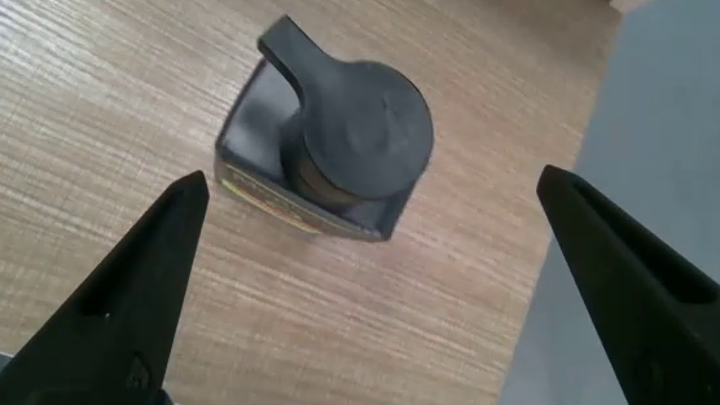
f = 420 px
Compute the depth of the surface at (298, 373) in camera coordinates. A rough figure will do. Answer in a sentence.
I'd estimate 23 cm.

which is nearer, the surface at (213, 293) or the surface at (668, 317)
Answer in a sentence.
The nearer one is the surface at (668, 317).

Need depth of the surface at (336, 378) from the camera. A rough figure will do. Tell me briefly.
24 cm, roughly.

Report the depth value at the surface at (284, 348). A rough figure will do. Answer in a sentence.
It's roughly 23 cm from the lens.

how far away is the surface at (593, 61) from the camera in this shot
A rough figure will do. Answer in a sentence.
That's 30 cm.

